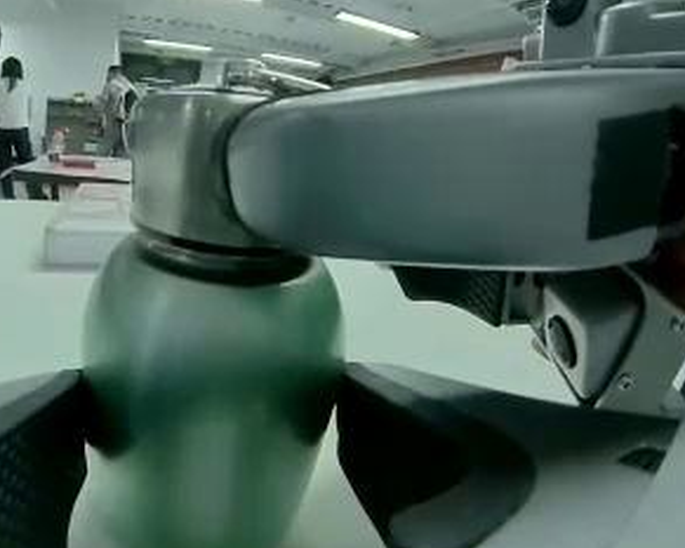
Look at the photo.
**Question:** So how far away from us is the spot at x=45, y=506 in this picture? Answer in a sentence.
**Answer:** The z-distance from the camera to the spot at x=45, y=506 is 70 millimetres.

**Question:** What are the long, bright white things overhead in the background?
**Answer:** Ceiling lights

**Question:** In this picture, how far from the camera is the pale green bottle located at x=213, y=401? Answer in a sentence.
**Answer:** The pale green bottle located at x=213, y=401 has a depth from the camera of 81 millimetres.

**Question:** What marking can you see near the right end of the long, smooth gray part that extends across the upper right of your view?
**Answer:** It has a dark, roughly rectangular patch on it.

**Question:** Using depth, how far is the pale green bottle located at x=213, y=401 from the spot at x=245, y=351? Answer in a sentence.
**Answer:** The Euclidean distance from the pale green bottle located at x=213, y=401 to the spot at x=245, y=351 measures 15 millimetres.

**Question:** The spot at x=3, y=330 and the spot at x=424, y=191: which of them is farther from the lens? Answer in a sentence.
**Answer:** Of the pair the spot at x=3, y=330 and the spot at x=424, y=191, the one farther out is the spot at x=3, y=330.

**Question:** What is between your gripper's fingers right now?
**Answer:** A rounded green container

